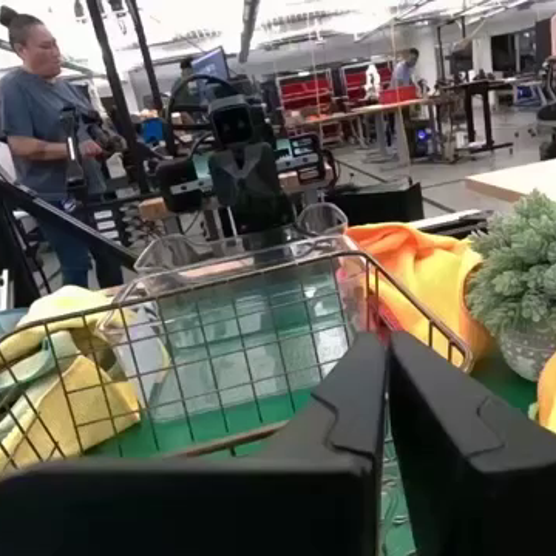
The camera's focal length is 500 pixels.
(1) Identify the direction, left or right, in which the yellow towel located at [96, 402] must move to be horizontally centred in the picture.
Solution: right
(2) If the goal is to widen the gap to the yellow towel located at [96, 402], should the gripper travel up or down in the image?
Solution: up
